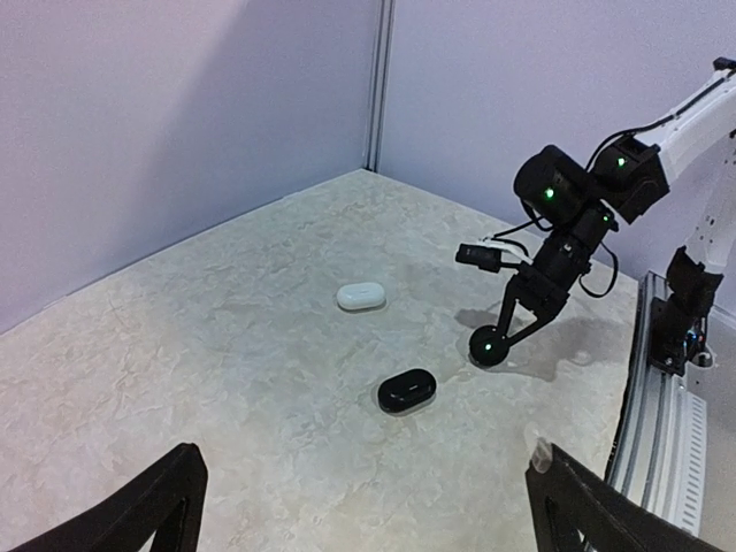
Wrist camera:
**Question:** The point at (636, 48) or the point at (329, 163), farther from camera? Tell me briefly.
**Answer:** The point at (329, 163), by depth.

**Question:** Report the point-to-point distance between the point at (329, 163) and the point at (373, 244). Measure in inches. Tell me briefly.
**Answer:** Straight line: 12.8 inches.

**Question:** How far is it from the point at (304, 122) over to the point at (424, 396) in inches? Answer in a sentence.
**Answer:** My estimate is 24.2 inches.

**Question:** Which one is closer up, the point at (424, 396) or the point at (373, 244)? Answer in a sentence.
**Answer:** The point at (424, 396) is closest.

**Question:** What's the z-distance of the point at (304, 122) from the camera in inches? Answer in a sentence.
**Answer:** The camera is 30.6 inches from the point at (304, 122).

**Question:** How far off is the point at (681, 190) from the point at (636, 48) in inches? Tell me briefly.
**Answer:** Just about 11.1 inches.

